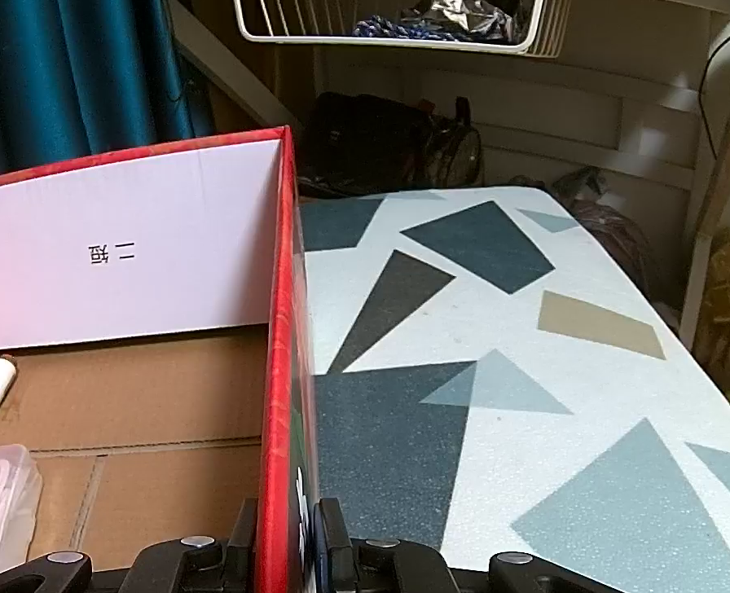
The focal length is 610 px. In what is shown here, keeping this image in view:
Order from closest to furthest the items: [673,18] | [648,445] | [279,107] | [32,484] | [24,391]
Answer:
[32,484] < [648,445] < [24,391] < [673,18] < [279,107]

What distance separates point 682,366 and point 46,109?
0.610 m

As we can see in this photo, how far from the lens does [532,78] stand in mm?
1056

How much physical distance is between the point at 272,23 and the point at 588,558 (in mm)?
653

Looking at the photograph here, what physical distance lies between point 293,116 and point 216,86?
22.4cm

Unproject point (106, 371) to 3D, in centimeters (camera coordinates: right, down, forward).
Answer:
(-15.9, 4.4, 35.0)

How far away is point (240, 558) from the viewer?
0.302ft

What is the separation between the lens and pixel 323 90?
3.860 ft

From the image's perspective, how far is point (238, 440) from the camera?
298mm

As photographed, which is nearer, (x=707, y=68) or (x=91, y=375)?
(x=91, y=375)

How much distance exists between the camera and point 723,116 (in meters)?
0.903

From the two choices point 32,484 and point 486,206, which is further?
point 486,206

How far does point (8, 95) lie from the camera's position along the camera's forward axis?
0.531m

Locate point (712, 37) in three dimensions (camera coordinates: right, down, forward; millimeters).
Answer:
(603, -459, 857)

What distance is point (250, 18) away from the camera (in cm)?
67.9

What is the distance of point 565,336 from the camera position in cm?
38.0

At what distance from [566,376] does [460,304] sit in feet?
0.319
